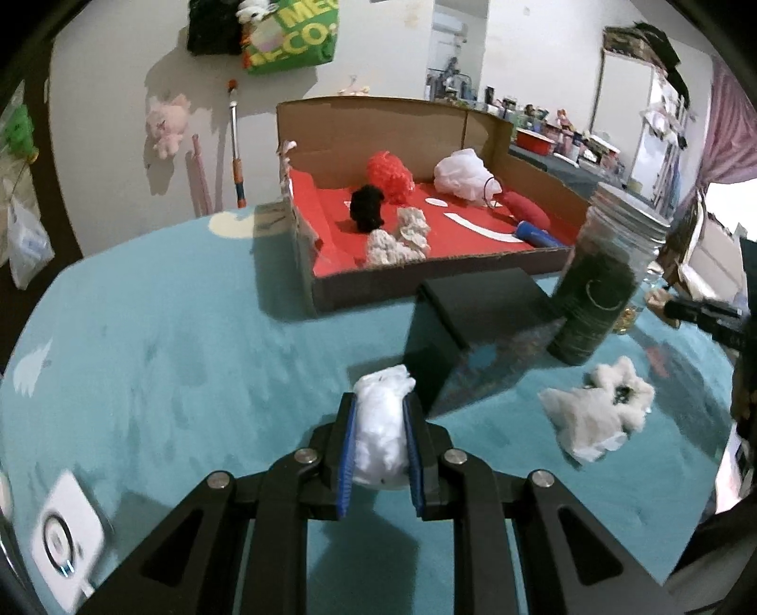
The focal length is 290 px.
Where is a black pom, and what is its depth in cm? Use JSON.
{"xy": [366, 199], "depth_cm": 26.4}
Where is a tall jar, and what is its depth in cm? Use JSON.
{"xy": [621, 235], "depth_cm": 11.7}
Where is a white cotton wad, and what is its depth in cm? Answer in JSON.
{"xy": [379, 426], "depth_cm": 10.6}
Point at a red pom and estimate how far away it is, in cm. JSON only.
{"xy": [387, 173], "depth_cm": 31.3}
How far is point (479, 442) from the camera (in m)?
0.14
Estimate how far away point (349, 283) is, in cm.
18.4
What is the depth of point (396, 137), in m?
0.35
